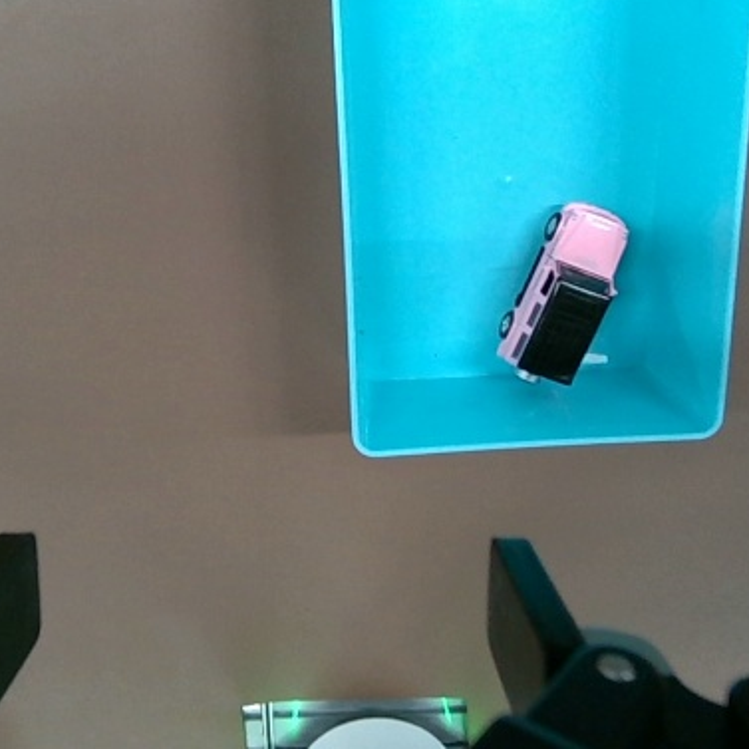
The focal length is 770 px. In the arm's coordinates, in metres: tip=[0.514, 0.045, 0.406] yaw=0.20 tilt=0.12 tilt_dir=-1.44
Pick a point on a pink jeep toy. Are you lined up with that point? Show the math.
Pink jeep toy: pixel (567, 293)
Where the gripper would land: (306, 232)
Gap right in the image ≈ 0.172 m
Gap up in the image ≈ -0.033 m
Image right, in the arm's axes = (cos(yaw), sin(yaw)) = (cos(0.20), sin(0.20)) = (0.980, 0.199)
Image up, in the arm's axes = (-sin(yaw), cos(yaw)) = (-0.199, 0.980)
Move = gap right × image right + gap up × image up = 0.172 × (0.980, 0.199) + (-0.033) × (-0.199, 0.980) = (0.175, 0.002) m
New position = tip + move = (0.514, 0.045) + (0.175, 0.002) = (0.689, 0.047) m
Distance to move = √(0.175² + 0.002²) = 0.175 m
Lined up (within 0.02 m)? 0.175 ≥ 0.02, so no
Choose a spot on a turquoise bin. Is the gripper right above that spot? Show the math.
Turquoise bin: pixel (531, 64)
Where the gripper would land: (306, 232)
Gap right in the image ≈ 0.155 m
Gap up in the image ≈ 0.116 m
Image right, in the arm's axes = (cos(yaw), sin(yaw)) = (cos(0.20), sin(0.20)) = (0.980, 0.199)
Image up, in the arm's axes = (-sin(yaw), cos(yaw)) = (-0.199, 0.980)
Move = gap right × image right + gap up × image up = 0.155 × (0.980, 0.199) + 0.116 × (-0.199, 0.980) = (0.129, 0.145) m
New position = tip + move = (0.514, 0.045) + (0.129, 0.145) = (0.643, 0.190) m
Distance to move = √(0.129² + 0.145²) = 0.194 m
Lined up (within 0.02 m)? 0.194 ≥ 0.02, so no
